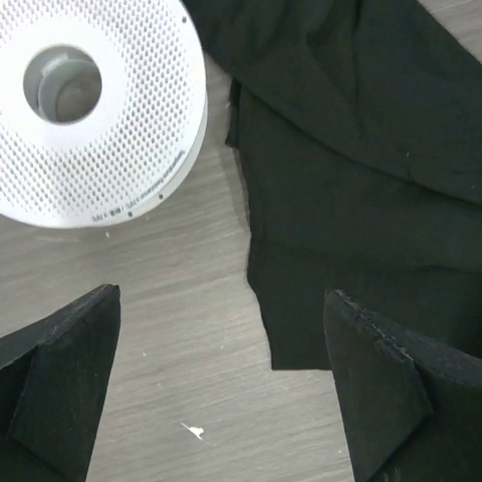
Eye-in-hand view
how far r the fingers from the white spool at pixel x=61, y=111 -> 284mm
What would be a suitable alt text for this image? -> A wrist-camera view of a white perforated spool beside a black cloth on a grey wood-grain surface, with dark gripper fingers at the lower edges.
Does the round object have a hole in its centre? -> Yes, there is a round hole in the middle of it.
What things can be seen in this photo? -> A white spool, a black cloth, a small white scrap and two dark gripper fingers are in view on a grey wood-grain surface.
